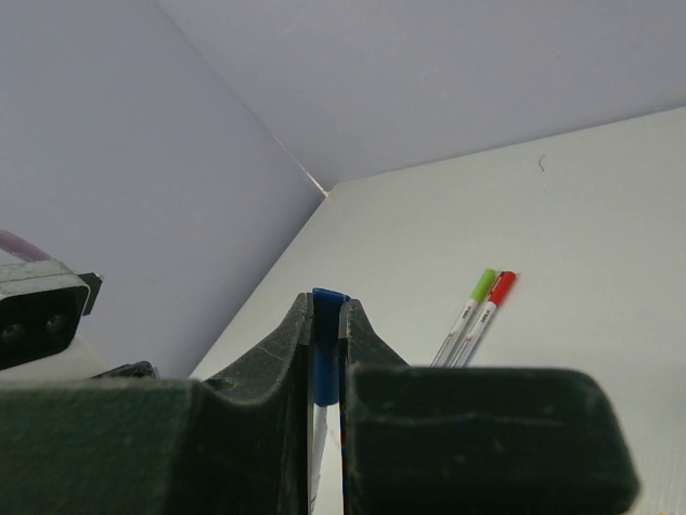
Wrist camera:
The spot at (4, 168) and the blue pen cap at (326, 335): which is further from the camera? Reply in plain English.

The spot at (4, 168) is the more distant one.

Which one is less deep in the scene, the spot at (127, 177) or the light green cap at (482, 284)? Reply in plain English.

The light green cap at (482, 284) is closer.

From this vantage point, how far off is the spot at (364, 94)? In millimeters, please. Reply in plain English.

Estimated at 691 mm.

